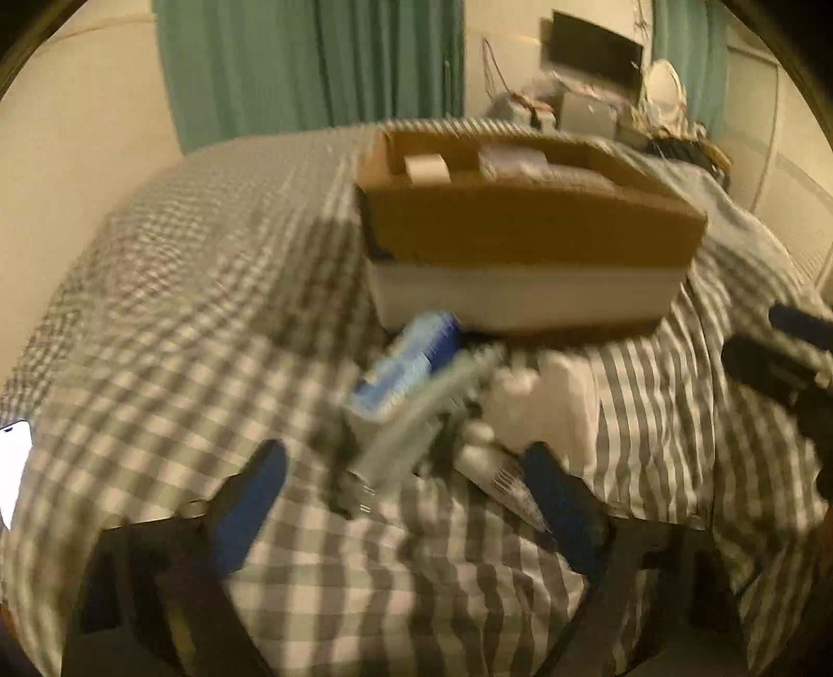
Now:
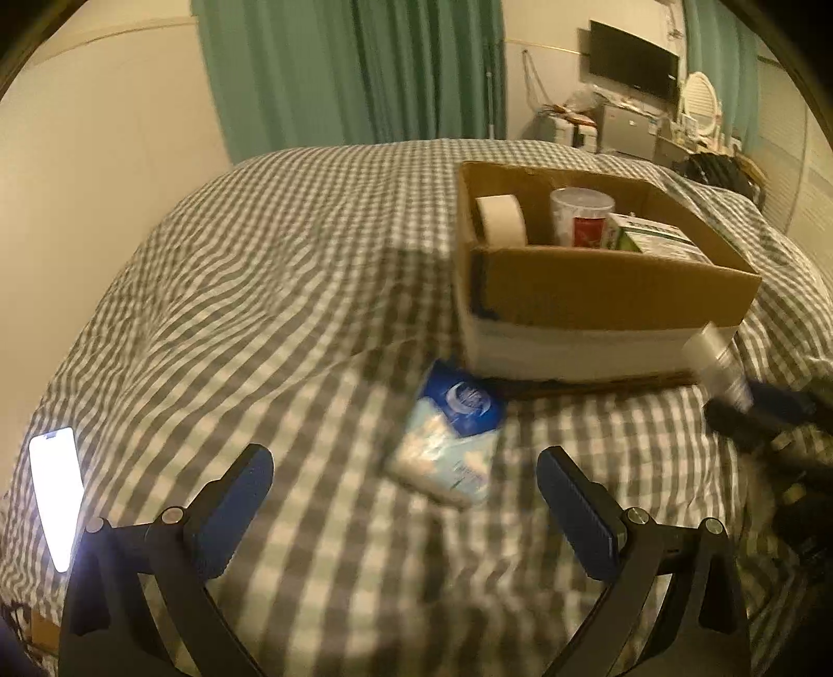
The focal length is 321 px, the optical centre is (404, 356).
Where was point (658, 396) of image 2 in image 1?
[600, 348]
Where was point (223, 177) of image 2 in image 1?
[172, 168]
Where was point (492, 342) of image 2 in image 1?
[396, 289]
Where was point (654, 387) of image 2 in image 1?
[595, 338]
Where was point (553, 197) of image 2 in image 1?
[481, 155]
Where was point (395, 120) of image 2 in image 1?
[352, 111]
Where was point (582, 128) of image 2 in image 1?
[539, 114]
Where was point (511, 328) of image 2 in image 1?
[413, 271]
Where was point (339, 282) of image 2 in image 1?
[268, 257]
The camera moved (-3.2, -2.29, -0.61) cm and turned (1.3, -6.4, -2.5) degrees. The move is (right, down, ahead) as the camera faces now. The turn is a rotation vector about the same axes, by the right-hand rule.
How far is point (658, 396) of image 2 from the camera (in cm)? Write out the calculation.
In image 1: (600, 348)
Lens distortion: too large to triangulate
Estimated depth ≈ 18.1 cm
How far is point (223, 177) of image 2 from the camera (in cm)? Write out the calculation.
In image 1: (172, 168)
Lens distortion: too large to triangulate
Estimated depth ≈ 44.9 cm
